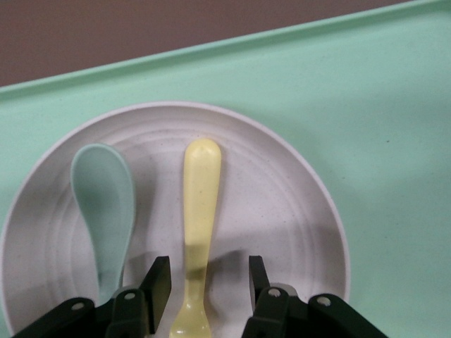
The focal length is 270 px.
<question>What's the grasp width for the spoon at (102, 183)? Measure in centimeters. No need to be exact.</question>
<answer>3 cm</answer>
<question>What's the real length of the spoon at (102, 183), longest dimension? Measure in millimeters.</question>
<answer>77 mm</answer>
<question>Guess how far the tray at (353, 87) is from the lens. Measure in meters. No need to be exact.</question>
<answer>0.17 m</answer>
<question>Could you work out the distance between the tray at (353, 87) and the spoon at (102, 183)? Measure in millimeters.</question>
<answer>162 mm</answer>
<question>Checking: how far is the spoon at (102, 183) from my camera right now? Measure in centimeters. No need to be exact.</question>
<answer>16 cm</answer>
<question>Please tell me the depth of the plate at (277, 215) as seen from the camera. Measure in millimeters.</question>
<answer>171 mm</answer>
